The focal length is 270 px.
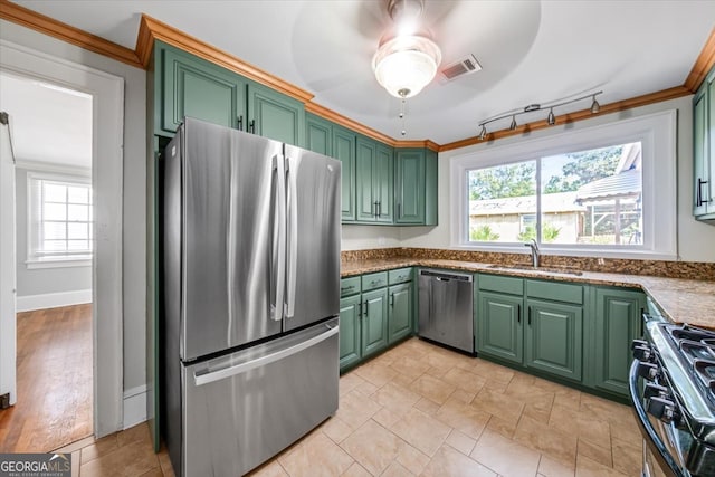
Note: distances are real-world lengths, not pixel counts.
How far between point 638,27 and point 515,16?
73 centimetres

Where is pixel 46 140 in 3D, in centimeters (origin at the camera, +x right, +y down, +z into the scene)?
(-394, -124, 345)

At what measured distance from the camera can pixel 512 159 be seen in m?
3.08

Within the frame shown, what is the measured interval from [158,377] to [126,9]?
6.42 ft

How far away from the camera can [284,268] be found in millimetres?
1489

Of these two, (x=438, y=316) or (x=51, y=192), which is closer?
(x=438, y=316)

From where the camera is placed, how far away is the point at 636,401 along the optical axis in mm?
837

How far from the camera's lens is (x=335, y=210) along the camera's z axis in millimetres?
1821

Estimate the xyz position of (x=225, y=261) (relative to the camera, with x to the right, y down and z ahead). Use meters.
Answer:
(-0.64, 0.11, 1.31)

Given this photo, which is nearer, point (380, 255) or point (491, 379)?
point (491, 379)

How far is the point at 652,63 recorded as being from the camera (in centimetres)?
182

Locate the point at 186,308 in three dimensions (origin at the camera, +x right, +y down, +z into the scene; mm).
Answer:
(-770, 316, 1225)

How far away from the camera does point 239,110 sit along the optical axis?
1.83 m

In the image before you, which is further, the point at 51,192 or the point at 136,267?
the point at 51,192

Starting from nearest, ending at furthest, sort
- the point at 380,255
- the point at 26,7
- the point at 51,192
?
1. the point at 26,7
2. the point at 380,255
3. the point at 51,192

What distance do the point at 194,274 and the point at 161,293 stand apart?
556 mm

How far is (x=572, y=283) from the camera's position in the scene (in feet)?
7.15

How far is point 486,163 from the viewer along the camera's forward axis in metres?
3.27

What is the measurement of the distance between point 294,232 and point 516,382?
7.40 feet

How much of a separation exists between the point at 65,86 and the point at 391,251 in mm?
3296

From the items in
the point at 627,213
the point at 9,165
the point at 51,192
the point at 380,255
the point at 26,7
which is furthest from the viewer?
the point at 51,192

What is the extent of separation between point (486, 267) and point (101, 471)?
3116 mm

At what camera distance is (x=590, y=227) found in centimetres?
262
